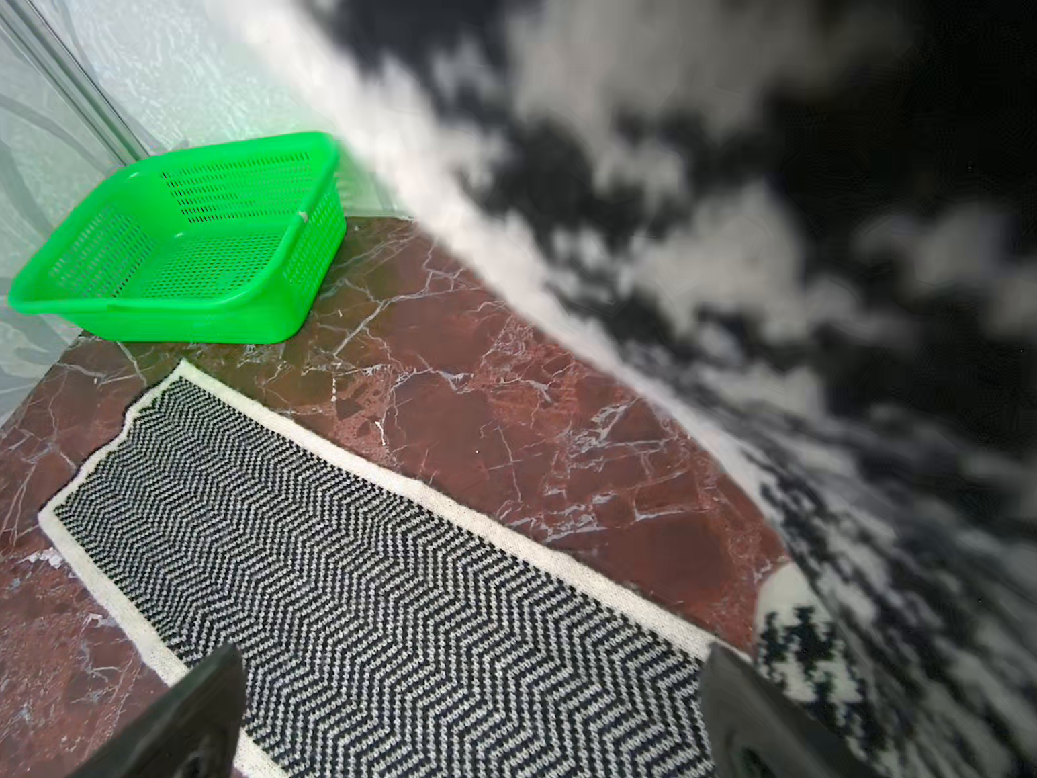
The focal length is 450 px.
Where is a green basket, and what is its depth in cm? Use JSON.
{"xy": [195, 250], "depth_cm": 64.5}
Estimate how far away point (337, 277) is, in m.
0.55
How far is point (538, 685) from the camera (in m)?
0.28
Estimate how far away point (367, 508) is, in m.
0.38
